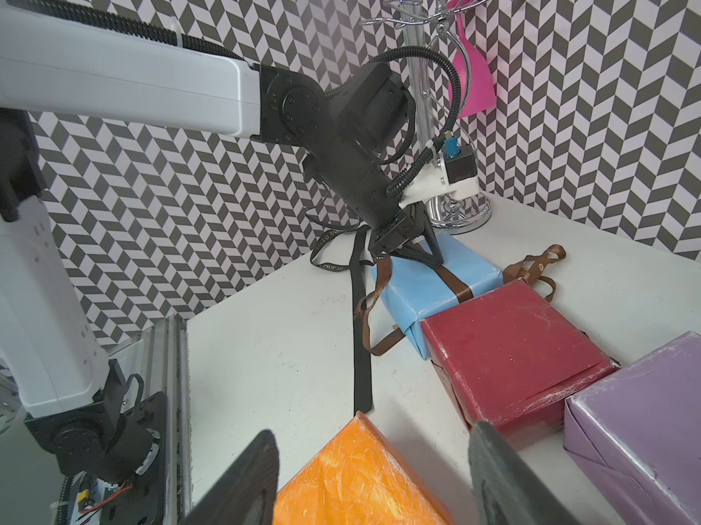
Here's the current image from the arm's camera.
Query: I want a half-size crop that includes the lilac box at (x=660, y=427). Which half do I discard, left or right?
Result: left
Query: Is it false that the dark red box at (x=514, y=358) sits left of the photo's centre?
Result: yes
